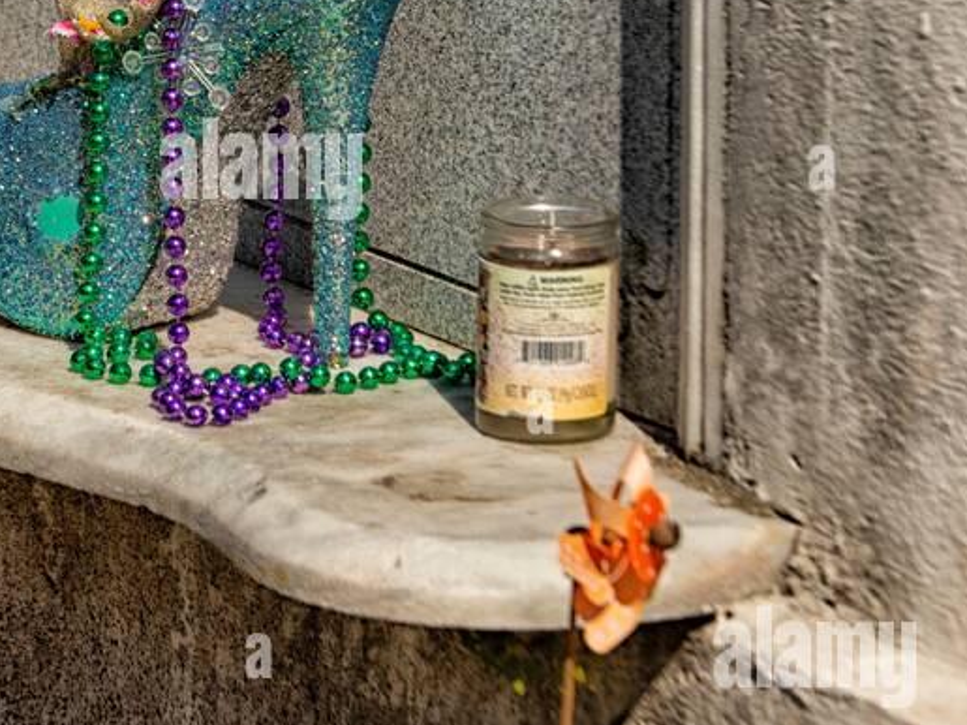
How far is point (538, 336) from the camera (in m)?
2.523
